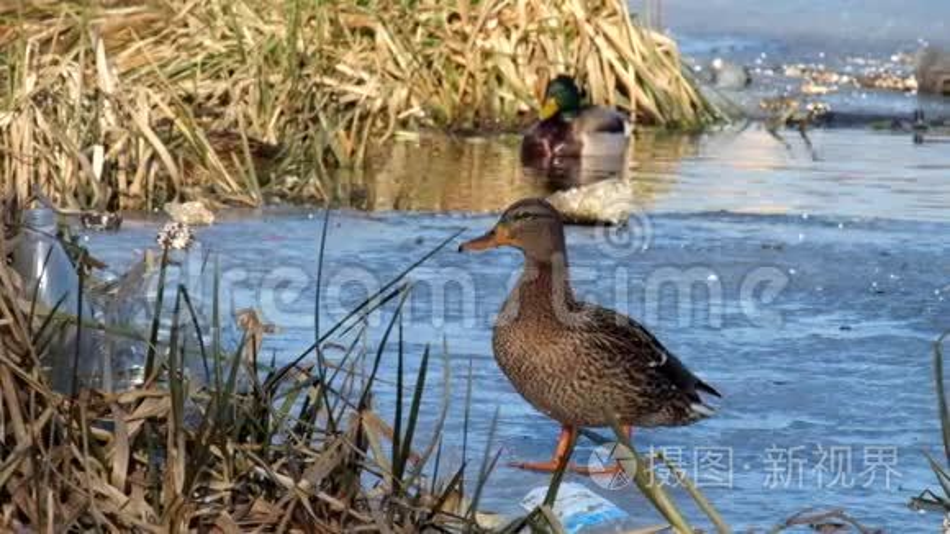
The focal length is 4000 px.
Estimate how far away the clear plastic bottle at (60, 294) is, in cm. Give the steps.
Edges: (25, 210), (86, 387)
Real size ≈ 34.1 cm
Size in pixels = √((86 - 25)² + (387 - 210)²) = 187 px
Depth = focal length × real size / size in pixels = 4000 × 34.1 / 187 = 729.4 cm
